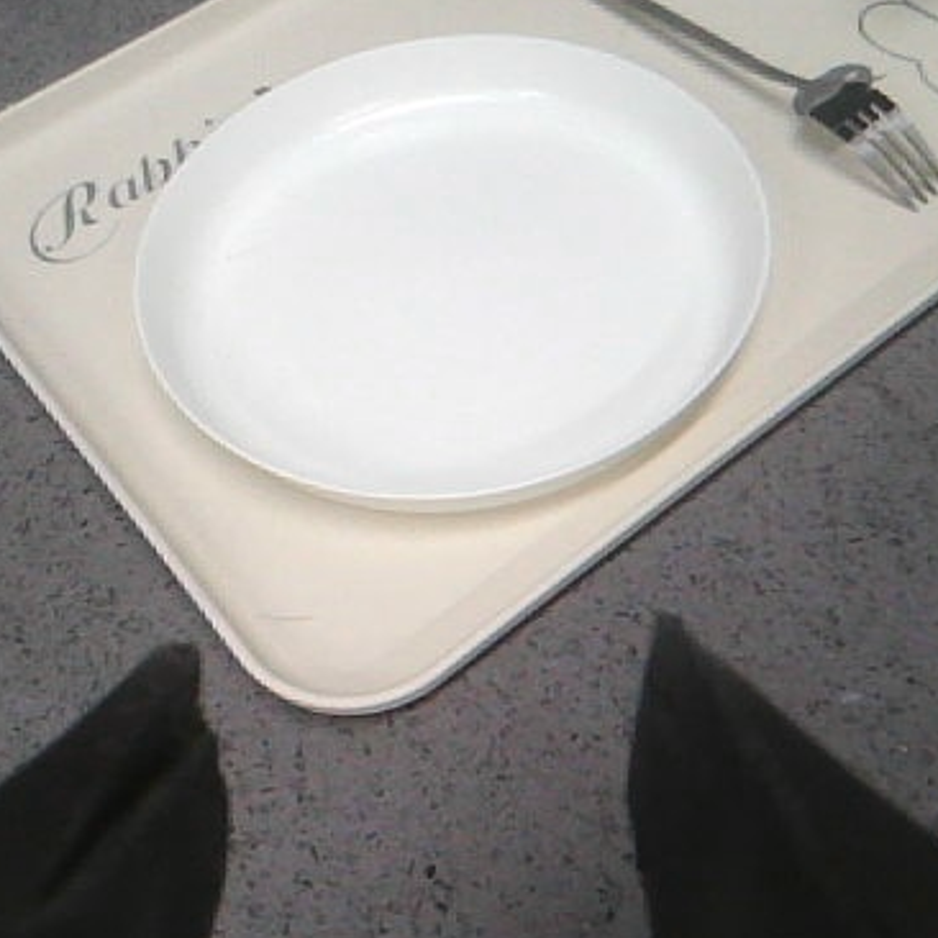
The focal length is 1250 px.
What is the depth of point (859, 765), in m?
0.28
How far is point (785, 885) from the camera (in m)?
0.09
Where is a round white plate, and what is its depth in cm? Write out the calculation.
Position in the image: (444, 272)
Opposite edges: (137, 272), (765, 272)
Size in the image = 765 - 137 = 628 px
Physical size ≈ 18.0 cm
Distance from the camera = focal length * physical size / size in the image = 1250 * 18.0 / 628 = 35.8 cm
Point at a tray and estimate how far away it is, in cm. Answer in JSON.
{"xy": [347, 606], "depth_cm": 31.6}
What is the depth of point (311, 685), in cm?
30.3
